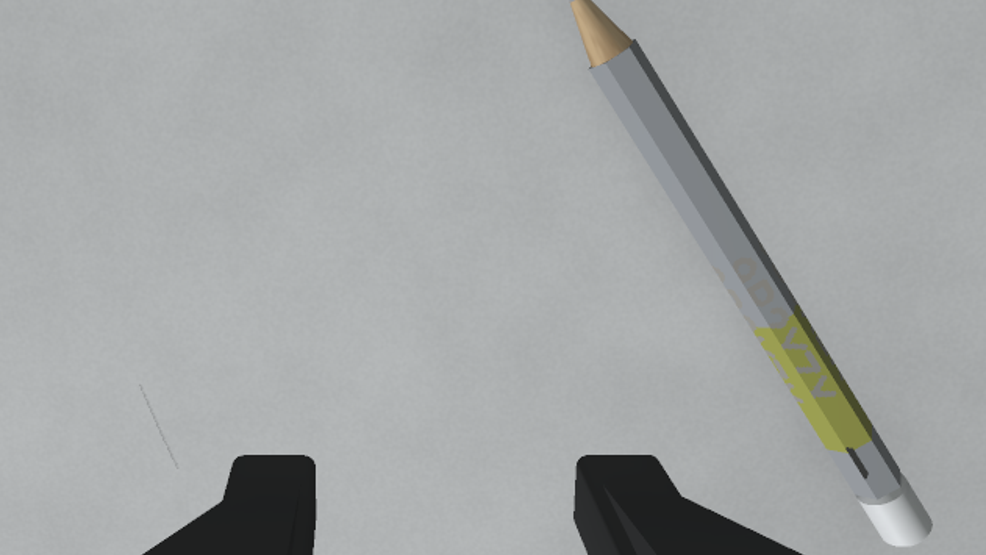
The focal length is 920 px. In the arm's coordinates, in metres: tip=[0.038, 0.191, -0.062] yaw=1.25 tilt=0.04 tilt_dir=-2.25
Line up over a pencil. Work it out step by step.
Pencil: pixel (749, 274)
Going straight down, the gripper lands at: (433, 371)
Error right in the image ≈ 0.046 m
Error up in the image ≈ 0.020 m
Image right, in the arm's axes = (cos(yaw), sin(yaw)) = (cos(1.25), sin(1.25)) = (0.315, 0.949)
Image up, in the arm's axes = (-sin(yaw), cos(yaw)) = (-0.949, 0.315)
Move = error right × image right + error up × image up = 0.046 × (0.315, 0.949) + 0.020 × (-0.949, 0.315) = (-0.004, 0.050) m
Goal = tip + move = (0.038, 0.191) + (-0.004, 0.050) = (0.034, 0.241) m
Distance to move = √((-0.004)² + 0.050²) = 0.050 m
Lined up before the move (within 0.02 m)? 0.050 ≥ 0.02, so no
